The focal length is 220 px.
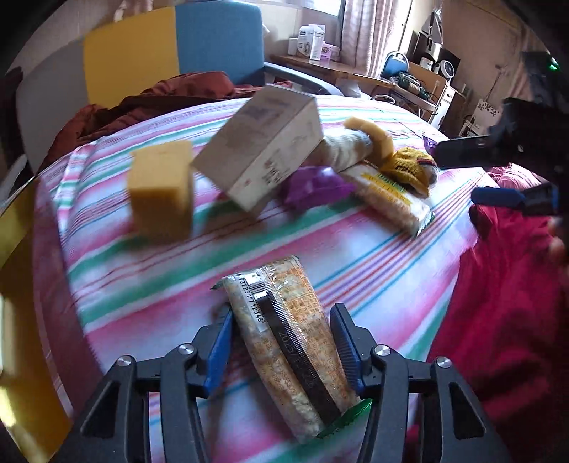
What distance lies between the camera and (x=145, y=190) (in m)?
0.12

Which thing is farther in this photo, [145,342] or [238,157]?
[238,157]

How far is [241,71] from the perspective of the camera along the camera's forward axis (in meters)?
0.69

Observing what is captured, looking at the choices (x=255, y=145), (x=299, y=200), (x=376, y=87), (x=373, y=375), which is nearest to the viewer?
(x=373, y=375)

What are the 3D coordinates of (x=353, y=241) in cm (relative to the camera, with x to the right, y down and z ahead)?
(6.0, -0.7, 18.1)

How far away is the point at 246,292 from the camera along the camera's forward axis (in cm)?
11.4

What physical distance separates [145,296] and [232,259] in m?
0.07

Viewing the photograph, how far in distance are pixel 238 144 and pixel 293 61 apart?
1073 millimetres

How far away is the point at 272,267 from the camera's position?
12.5cm

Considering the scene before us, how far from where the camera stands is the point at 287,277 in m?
0.12

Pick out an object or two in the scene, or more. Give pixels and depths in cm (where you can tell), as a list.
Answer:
- yellow knit sock [409, 167]: 21.0 cm
- striped tablecloth [149, 281]: 13.6 cm
- Weidan snack bag [388, 196]: 19.3 cm
- clear cracker packet [285, 328]
- purple wrapper [313, 185]: 17.0 cm
- white box [263, 150]: 13.8 cm

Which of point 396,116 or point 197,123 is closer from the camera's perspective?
point 197,123

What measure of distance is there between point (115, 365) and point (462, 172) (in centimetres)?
58.1

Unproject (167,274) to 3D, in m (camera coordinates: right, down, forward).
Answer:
(-0.084, 0.018, 0.142)

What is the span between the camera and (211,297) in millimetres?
138

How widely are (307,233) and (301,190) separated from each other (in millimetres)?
36

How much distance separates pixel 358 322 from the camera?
0.14m

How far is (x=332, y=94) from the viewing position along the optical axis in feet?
1.79
